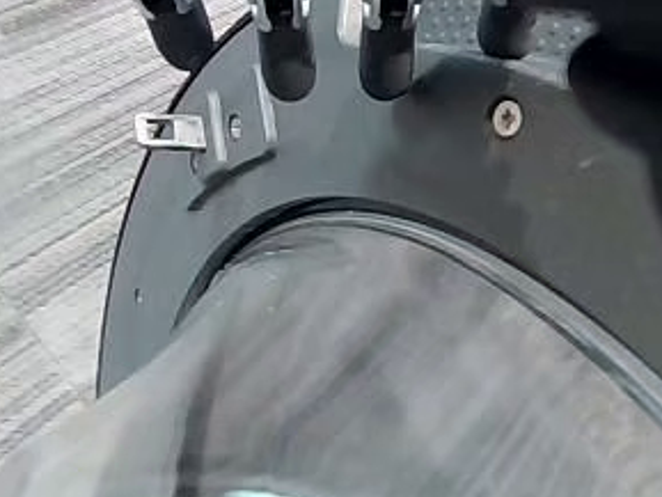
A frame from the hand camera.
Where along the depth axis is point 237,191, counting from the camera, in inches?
8.4

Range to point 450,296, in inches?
6.6

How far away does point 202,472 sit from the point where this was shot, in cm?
18.9

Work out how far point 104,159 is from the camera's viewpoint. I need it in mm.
611

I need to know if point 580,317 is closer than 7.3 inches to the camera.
Yes

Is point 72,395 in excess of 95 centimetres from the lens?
No

